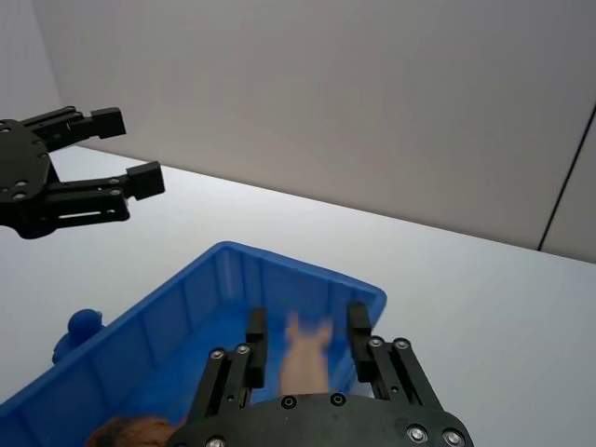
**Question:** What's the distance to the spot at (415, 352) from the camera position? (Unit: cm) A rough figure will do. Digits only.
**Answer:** 34

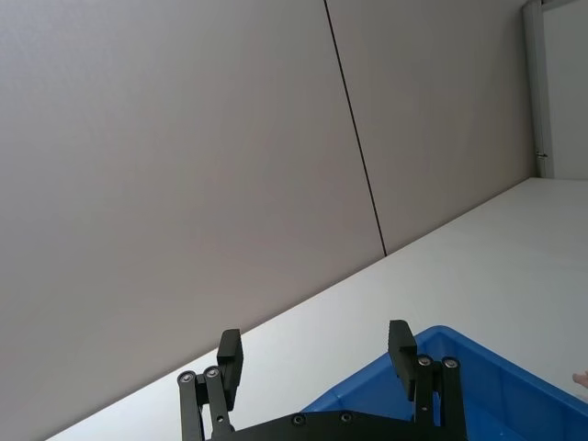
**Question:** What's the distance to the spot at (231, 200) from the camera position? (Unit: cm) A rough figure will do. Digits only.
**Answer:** 51

